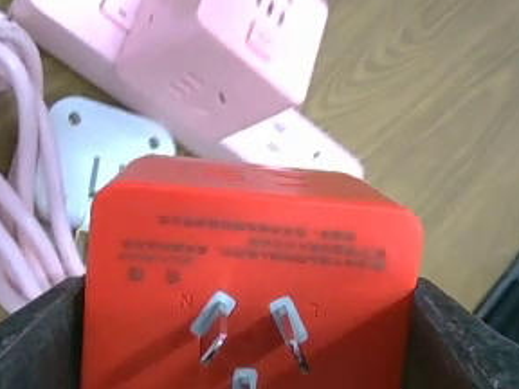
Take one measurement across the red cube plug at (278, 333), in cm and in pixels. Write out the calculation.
Real span ≈ 5.8 cm
Edges: (84, 322), (406, 341)
Span in the image = √((406 - 84)² + (341 - 322)²) = 323 px
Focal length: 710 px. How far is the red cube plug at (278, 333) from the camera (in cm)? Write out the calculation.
Distance = focal length · real span / span in the image = 710 · 5.8 / 323 = 12.7 cm
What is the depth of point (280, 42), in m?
0.29
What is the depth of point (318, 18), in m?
0.30
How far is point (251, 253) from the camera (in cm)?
12.3
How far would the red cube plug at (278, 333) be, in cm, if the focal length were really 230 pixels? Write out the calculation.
Distance = focal length · real span / span in the image = 230 · 5.8 / 323 = 4.1 cm
